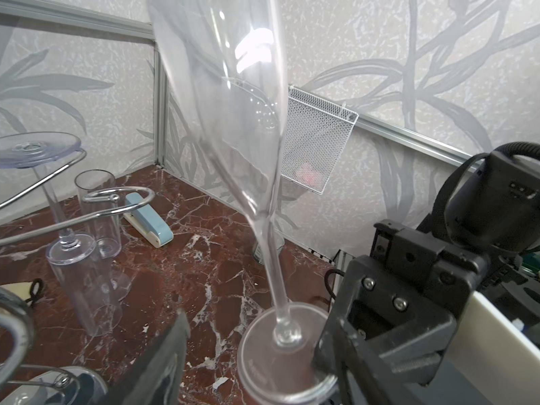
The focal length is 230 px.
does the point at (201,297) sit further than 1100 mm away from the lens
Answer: no
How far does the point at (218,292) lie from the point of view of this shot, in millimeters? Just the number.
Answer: 500
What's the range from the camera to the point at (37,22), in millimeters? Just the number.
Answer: 419
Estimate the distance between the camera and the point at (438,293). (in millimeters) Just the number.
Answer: 143
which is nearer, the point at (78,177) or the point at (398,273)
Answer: point at (398,273)
